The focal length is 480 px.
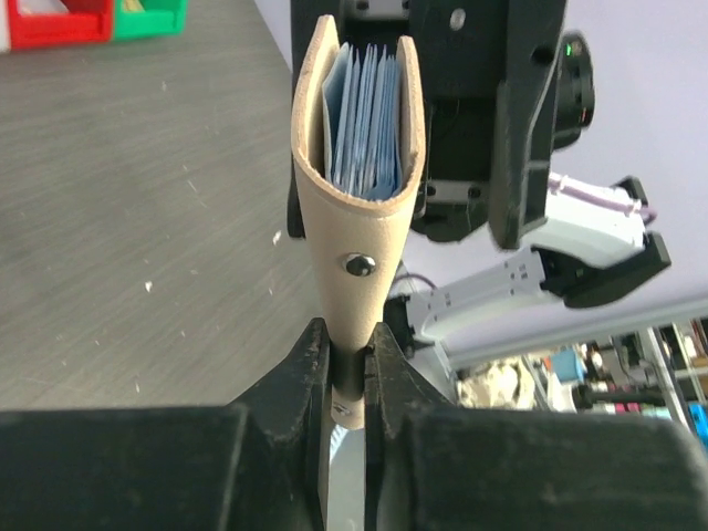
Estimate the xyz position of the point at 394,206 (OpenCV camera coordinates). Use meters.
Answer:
(0.008, -0.011, 0.090)

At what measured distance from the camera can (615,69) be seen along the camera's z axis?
72.5cm

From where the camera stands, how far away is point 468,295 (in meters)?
0.61

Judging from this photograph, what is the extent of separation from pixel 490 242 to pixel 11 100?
762 millimetres

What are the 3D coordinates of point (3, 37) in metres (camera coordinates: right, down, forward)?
(-0.308, -0.201, 0.416)

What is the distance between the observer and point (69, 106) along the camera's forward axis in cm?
48.8

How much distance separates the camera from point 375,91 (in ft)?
0.35

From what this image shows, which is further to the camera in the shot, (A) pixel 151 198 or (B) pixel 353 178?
(A) pixel 151 198

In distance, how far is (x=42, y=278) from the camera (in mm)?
415

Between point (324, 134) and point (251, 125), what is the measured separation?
0.68 metres

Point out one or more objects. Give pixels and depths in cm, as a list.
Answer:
- card holder (356, 210): 8.9 cm
- blue-grey sleeves (366, 122): 10.5 cm

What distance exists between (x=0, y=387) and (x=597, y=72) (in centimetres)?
84.7

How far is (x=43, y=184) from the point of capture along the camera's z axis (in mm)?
442

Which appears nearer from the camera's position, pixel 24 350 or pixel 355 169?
pixel 355 169

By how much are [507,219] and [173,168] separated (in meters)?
0.52

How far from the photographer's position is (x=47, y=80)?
18.78 inches

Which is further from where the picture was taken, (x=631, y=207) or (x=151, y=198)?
(x=151, y=198)

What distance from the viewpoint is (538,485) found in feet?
0.10
